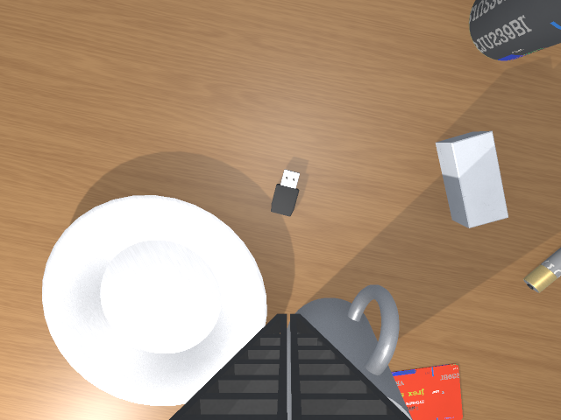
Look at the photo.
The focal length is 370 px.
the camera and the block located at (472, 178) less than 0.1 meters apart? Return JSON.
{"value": false}

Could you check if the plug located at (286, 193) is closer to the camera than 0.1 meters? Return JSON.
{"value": false}

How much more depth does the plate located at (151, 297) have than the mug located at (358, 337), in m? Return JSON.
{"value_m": 0.054}

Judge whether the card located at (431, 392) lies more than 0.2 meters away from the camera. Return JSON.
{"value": true}

